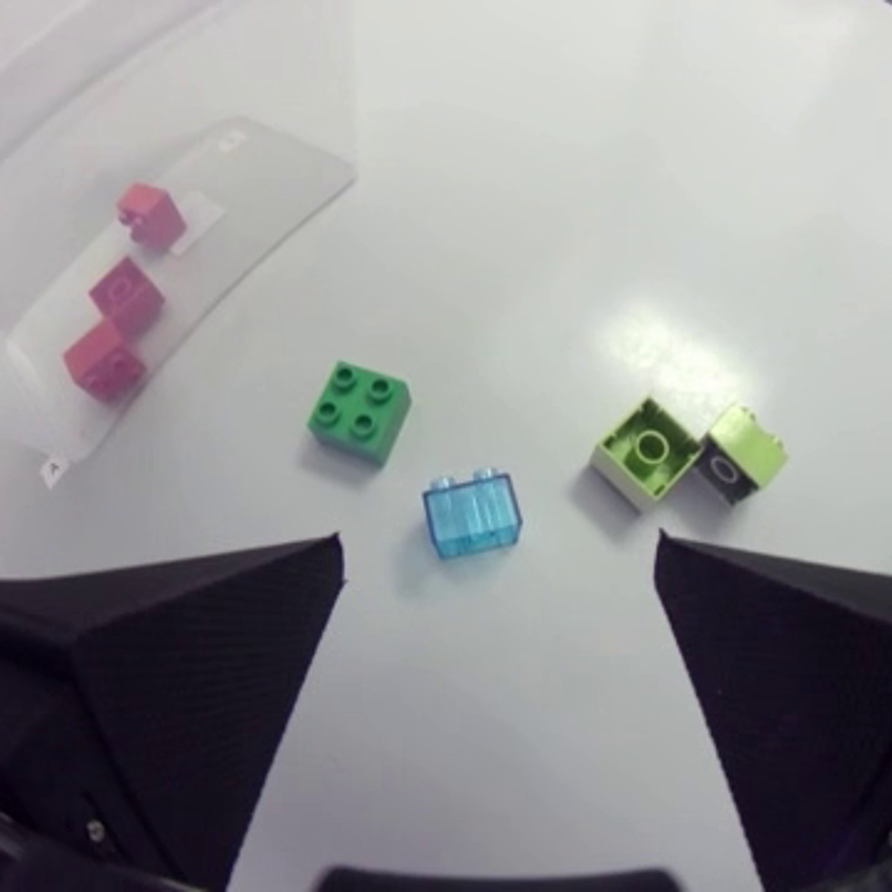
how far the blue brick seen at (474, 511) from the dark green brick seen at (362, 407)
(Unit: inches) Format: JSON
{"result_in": 2.5}

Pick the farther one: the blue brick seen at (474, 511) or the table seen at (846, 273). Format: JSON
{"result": "table"}

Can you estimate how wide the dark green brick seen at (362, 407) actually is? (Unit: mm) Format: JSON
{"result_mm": 36}

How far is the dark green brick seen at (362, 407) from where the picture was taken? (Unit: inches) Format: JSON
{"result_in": 8.6}

